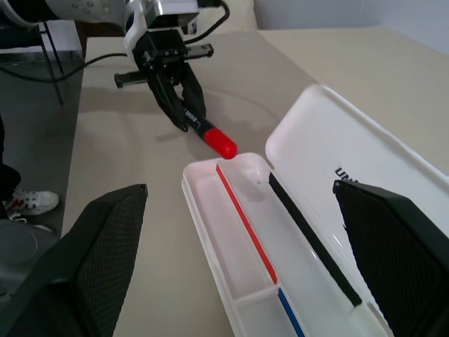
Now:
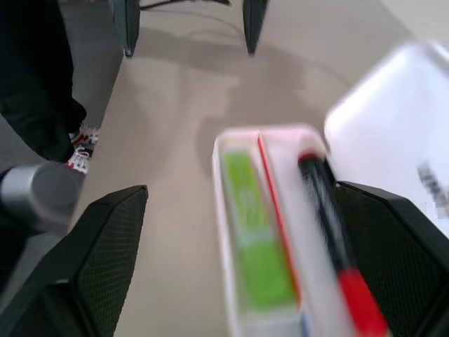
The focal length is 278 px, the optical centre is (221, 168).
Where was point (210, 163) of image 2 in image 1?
[180, 192]
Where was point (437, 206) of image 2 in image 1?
hidden
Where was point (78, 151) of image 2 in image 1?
[12, 218]
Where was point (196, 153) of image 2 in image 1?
[166, 186]
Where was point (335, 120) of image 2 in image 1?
[272, 144]
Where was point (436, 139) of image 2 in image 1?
[341, 146]
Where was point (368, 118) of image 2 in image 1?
[296, 139]
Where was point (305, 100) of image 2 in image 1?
[247, 134]
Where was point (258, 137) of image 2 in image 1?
[217, 167]
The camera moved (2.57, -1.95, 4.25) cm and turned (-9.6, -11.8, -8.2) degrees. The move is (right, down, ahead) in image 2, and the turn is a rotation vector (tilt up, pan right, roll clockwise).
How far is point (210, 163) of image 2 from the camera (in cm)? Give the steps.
Same point in image 1: (180, 192)
Lens distortion: small
With the camera's turn undone = (180, 192) rotated by (9.6, 11.8, 8.2) degrees = (238, 143)
Parallax in x = 238 - 210 = 28 px
Pixels from centre = 238 - 221 = 17 px
Depth = (focal length * move right - pixels from centre * move ahead) / parallax = (278 * 2.57 - 17 * 4.25) / 28 = (714.46 - 72.25) / 28 = 642.21 / 28 = 22.9 cm
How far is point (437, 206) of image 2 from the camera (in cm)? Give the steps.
Same point in image 1: hidden, so can't triangulate
Depth: about 14.8 cm
